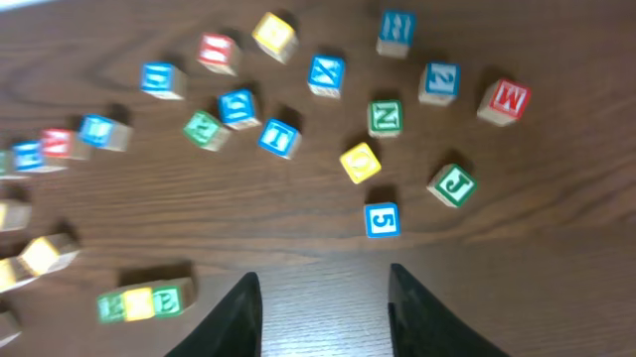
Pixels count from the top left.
<question>Please report the distance between the lens and the spot at pixel (360,64). Use a full sentence.</question>
<answer>In camera coordinates, the spot at pixel (360,64) has a depth of 34.5 centimeters.</answer>
<question>The spot at pixel (404,335): less than 6 centimeters from camera? Write 1 for yes and 0 for no.</question>
<answer>0</answer>
<question>What's the as-the-crow-flies distance from the spot at pixel (227,67) to the spot at pixel (76,306)? Use a full sentence.</question>
<answer>The direct distance between the spot at pixel (227,67) and the spot at pixel (76,306) works out to 32.2 centimeters.</answer>
<question>how far away is the spot at pixel (531,318) from the spot at pixel (360,64)
Use a full sentence.</question>
<answer>A straight line from the spot at pixel (360,64) to the spot at pixel (531,318) would be 31.0 centimeters long.</answer>
<question>How distant is the spot at pixel (404,335) from the spot at pixel (487,151)? Use a full sentence.</question>
<answer>The actual distance between the spot at pixel (487,151) and the spot at pixel (404,335) is close to 29.9 centimeters.</answer>
<question>What distance separates the spot at pixel (261,60) from the camera? Use a full sentence.</question>
<answer>The depth of the spot at pixel (261,60) is 35.6 centimeters.</answer>
<question>How far is the spot at pixel (76,306) from me, looking through this camera? Use a full sentence.</question>
<answer>The camera is separated from the spot at pixel (76,306) by 36.6 centimeters.</answer>
